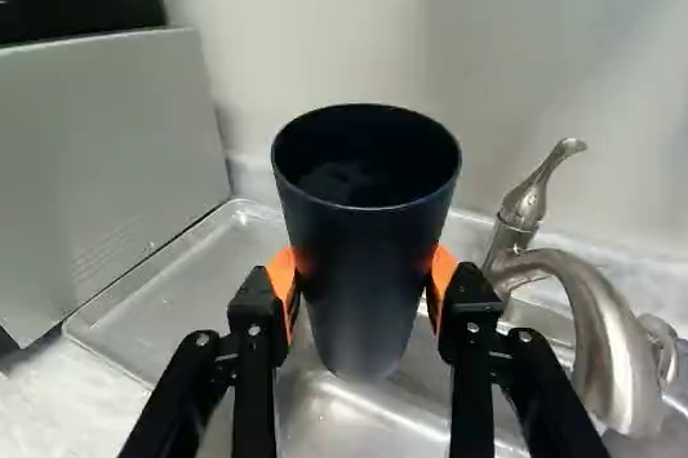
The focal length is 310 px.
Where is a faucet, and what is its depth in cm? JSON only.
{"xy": [625, 364], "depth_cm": 18.9}
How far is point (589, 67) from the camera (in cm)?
36.2
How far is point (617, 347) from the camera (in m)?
0.194
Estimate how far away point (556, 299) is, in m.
0.475
